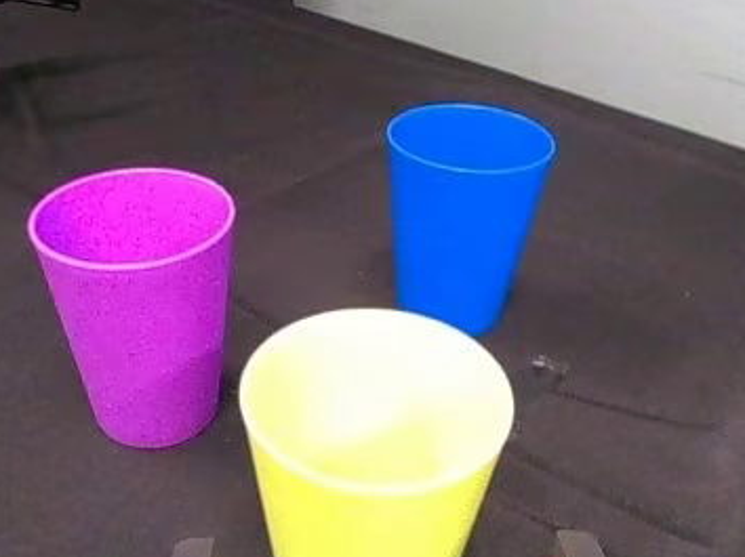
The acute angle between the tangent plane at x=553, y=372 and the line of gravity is 90°.
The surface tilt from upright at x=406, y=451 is 11°.
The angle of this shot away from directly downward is 57°.
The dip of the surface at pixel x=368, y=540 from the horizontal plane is 82°.
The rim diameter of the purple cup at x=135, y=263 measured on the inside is 6.1 centimeters.
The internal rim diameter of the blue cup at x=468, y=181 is 6.1 centimeters.
